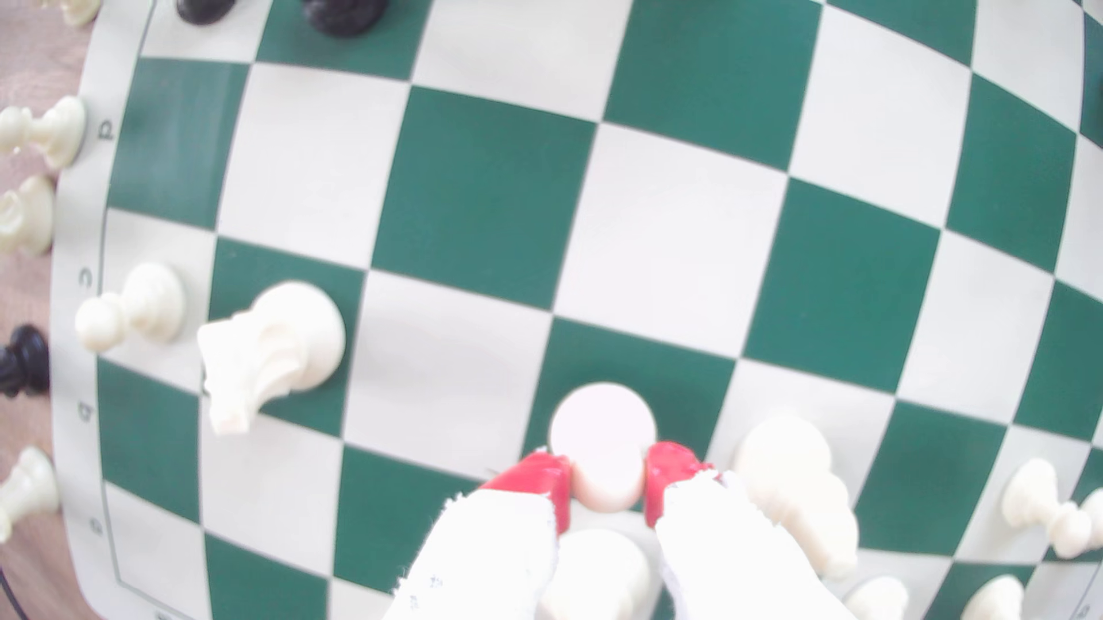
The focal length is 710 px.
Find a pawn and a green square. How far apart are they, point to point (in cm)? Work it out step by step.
Pawn: at (143, 310), depth ≈ 12.5 cm
Green square: at (492, 155), depth ≈ 13.0 cm
Offset in the image plane ≈ 8.2 cm
Depth offset = 13.0 − 12.5 = 0.5 cm
Straight-line distance = √(offset in the image plane² + depth offset²) = √(8.2² + 0.5²) = 8.2 cm
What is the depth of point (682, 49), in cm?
12.5
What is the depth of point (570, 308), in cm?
13.6
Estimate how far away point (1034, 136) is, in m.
0.125
